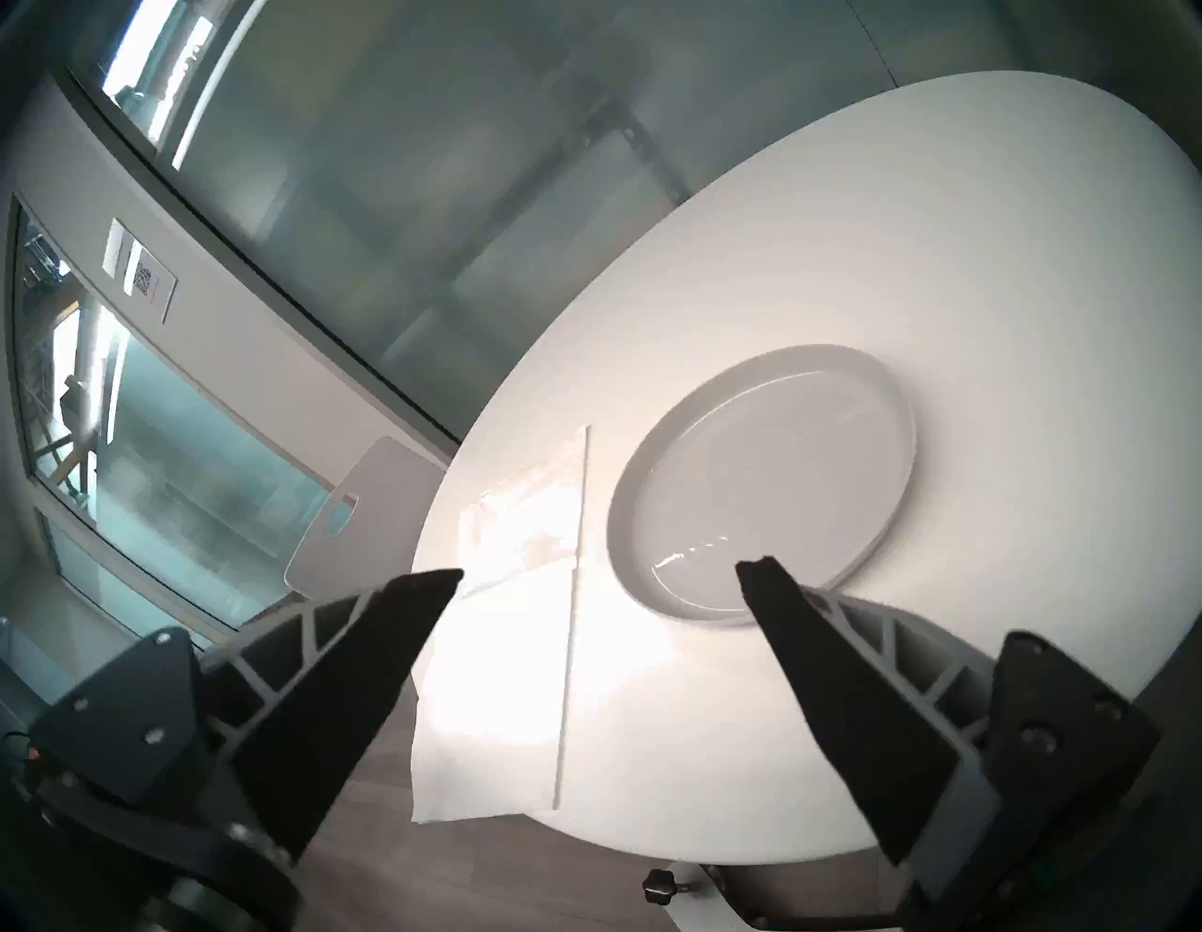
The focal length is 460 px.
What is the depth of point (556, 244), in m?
0.98
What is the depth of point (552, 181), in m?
0.89
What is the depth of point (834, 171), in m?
0.46
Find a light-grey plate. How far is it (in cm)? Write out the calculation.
Position in the image: (786, 457)
Edges: (609, 549), (913, 420)
Apparent size = sqrt((913 - 609)^2 + (549 - 420)^2) = 330 px
Real size: about 18.0 cm
Distance from the camera = focal length * real size / apparent size = 460 * 18.0 / 330 = 25.1 cm
